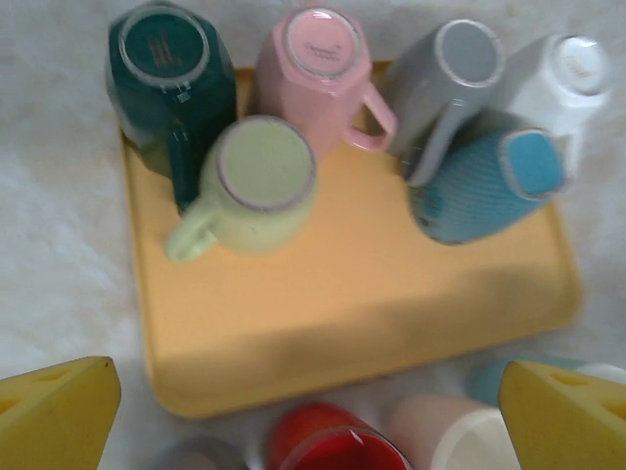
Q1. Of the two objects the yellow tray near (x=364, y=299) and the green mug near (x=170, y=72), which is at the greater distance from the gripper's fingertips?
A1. The yellow tray.

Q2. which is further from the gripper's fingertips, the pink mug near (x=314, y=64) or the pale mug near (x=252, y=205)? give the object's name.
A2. The pink mug.

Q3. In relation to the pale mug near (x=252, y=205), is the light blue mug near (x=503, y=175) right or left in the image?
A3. Right.

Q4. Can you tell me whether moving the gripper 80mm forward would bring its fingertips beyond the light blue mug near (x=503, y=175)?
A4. No.

